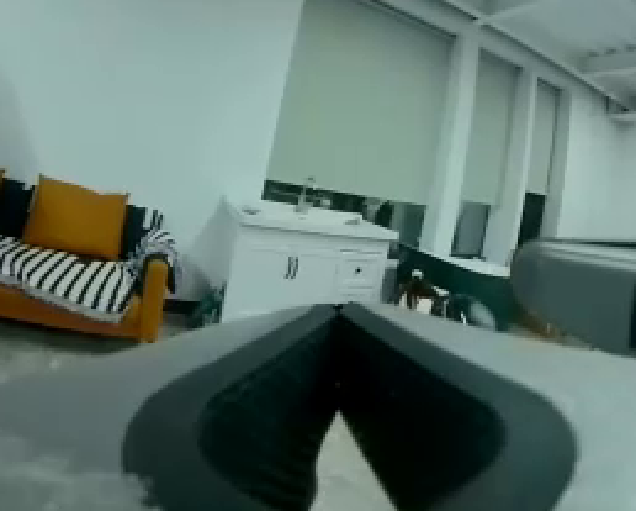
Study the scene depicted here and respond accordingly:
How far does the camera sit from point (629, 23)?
2185 mm

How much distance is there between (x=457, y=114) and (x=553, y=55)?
1379mm

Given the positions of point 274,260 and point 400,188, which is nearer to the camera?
point 274,260

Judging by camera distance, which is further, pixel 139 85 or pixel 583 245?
pixel 139 85

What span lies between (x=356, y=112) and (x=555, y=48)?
2.35 meters

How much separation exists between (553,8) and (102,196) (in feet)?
11.82

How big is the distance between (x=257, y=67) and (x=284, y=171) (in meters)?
0.71

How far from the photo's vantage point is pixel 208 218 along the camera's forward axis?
7.471 feet

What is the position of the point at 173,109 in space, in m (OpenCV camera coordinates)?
(-0.865, -0.808, 1.987)

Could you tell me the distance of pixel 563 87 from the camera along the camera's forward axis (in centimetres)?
335.8

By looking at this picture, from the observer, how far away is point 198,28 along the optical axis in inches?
73.67

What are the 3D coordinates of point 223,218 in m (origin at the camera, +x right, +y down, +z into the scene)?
(-0.589, -0.212, 2.307)

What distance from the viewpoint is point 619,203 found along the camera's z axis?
4095mm

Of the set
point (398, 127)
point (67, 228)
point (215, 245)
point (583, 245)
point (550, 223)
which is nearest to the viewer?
point (583, 245)

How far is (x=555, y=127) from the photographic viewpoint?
360.4cm

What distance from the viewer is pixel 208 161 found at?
2166mm

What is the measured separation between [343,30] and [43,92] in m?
1.99

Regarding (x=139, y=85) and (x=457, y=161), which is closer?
(x=139, y=85)

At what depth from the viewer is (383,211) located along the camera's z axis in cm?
291.5

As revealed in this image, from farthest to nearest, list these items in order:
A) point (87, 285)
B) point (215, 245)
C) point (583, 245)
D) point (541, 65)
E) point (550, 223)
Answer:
point (550, 223) → point (541, 65) → point (215, 245) → point (87, 285) → point (583, 245)

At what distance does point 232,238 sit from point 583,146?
13.315ft

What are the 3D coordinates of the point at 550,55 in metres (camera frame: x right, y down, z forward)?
(2.308, -1.774, 2.864)

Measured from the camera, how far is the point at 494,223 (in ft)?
11.52
